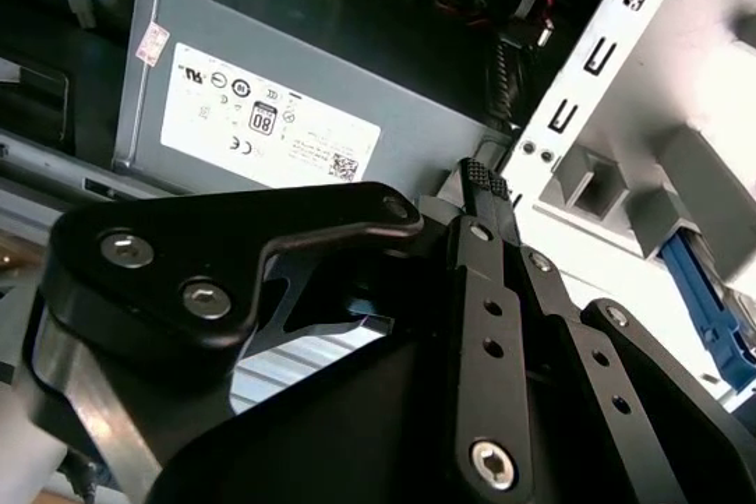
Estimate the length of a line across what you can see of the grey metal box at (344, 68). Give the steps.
Physical span ≈ 14.5 cm
Opposite edges: (129, 64), (484, 71)
Span in the image = √((484 - 129)² + (71 - 64)²) = 355 px
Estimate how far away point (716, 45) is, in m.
0.329
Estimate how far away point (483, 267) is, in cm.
11.0
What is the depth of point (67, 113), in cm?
21.2
